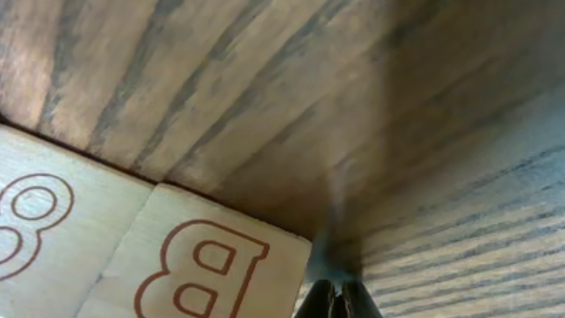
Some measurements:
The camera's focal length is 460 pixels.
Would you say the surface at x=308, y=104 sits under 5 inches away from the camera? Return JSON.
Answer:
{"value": true}
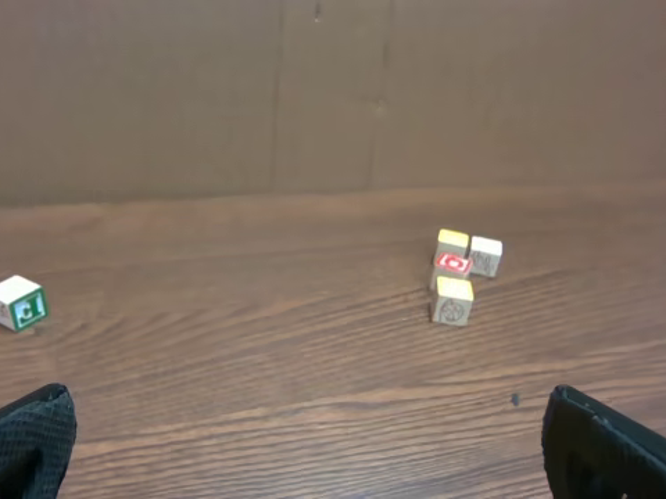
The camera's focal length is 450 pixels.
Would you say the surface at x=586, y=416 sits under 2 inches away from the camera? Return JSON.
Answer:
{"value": false}
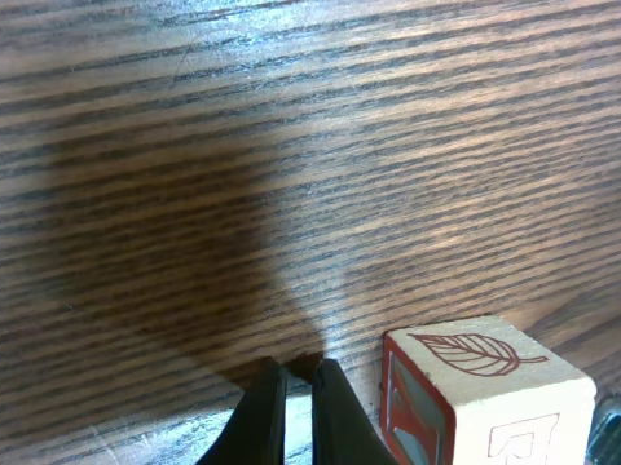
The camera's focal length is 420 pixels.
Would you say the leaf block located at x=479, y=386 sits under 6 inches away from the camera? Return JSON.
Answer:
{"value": true}
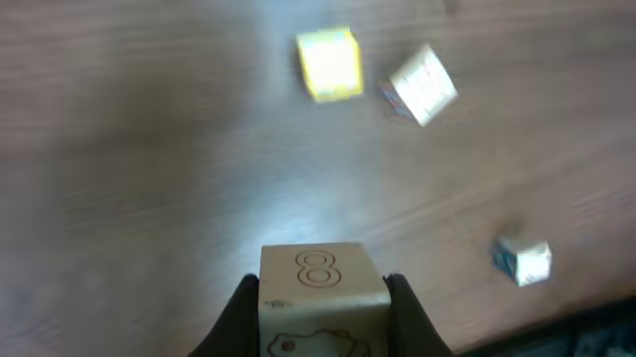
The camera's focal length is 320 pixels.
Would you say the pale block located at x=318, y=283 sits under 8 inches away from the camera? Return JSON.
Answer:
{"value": true}
